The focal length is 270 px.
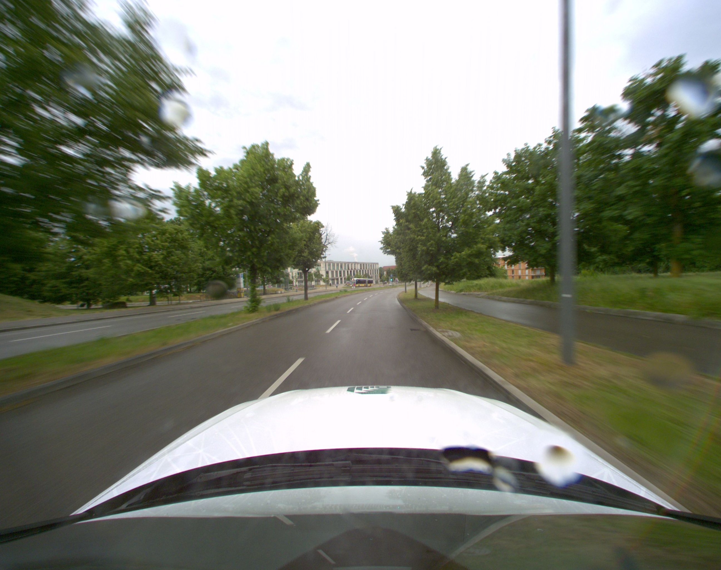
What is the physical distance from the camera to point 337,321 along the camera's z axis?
11033 mm

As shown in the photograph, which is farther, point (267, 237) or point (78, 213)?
point (267, 237)

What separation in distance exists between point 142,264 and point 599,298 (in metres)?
30.2

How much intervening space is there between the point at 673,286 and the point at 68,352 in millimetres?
16294

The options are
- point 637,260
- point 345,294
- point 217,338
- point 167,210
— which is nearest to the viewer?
point 167,210

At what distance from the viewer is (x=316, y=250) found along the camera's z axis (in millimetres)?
22525

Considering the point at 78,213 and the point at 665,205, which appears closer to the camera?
the point at 78,213

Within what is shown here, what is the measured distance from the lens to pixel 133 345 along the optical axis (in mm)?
6433

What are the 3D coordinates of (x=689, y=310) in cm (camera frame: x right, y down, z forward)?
(860, 72, 716)

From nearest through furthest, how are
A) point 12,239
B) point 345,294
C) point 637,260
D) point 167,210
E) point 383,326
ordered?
point 12,239, point 167,210, point 383,326, point 637,260, point 345,294

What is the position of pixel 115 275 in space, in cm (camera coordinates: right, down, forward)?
(-1941, -61, 2090)

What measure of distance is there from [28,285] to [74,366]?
35.4 metres

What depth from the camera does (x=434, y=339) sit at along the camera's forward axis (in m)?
7.44

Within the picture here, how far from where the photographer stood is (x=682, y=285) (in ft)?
26.0

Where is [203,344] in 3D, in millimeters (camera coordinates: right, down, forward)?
(-4314, 1599, 7193)

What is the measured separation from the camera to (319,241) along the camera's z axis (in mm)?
23755

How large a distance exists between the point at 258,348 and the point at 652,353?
7811 mm

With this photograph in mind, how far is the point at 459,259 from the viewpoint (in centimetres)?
1121

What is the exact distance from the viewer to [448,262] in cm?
1160

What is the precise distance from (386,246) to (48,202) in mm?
19498

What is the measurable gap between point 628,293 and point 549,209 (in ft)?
19.1

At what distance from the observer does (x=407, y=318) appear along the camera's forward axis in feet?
39.5

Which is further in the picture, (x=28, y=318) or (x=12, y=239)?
(x=28, y=318)
